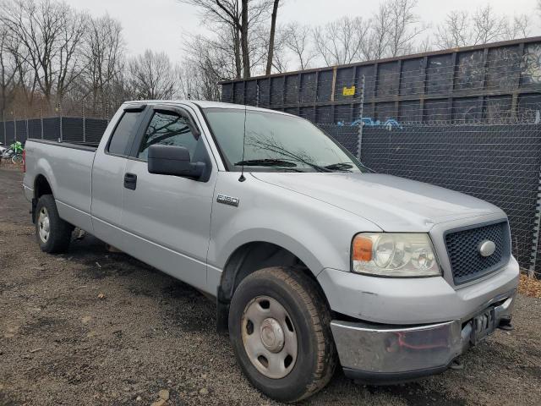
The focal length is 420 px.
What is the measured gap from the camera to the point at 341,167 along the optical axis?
3549mm

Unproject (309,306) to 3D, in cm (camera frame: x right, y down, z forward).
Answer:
(21, 56, 227)

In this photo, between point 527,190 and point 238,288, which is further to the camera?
point 527,190

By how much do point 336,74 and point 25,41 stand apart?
4587cm

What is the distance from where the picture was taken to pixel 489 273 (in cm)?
257

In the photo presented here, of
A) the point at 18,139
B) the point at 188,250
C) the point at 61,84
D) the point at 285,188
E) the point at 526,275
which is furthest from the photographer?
the point at 61,84

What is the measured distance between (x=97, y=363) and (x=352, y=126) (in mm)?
6106

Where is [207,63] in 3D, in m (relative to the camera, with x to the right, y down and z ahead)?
(-3.76, -8.35, 25.17)

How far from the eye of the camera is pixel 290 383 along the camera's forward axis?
7.78 feet

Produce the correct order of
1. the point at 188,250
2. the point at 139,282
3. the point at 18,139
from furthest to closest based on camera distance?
the point at 18,139, the point at 139,282, the point at 188,250

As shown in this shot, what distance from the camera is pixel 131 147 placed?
12.7 ft

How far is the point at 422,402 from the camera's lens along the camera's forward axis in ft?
8.63

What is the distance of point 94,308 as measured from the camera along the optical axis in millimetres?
3818

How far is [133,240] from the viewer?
367 cm

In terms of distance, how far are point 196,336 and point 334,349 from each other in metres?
1.47

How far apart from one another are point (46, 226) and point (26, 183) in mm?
832

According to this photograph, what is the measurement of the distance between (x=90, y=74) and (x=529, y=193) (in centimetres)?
4627

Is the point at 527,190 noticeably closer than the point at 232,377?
No

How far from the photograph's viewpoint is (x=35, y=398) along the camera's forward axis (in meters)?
2.47

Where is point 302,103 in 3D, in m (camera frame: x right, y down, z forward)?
(0.72, -2.25, 9.58)

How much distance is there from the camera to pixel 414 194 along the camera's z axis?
2752mm

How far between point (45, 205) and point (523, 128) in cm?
635

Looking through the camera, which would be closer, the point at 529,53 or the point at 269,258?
the point at 269,258
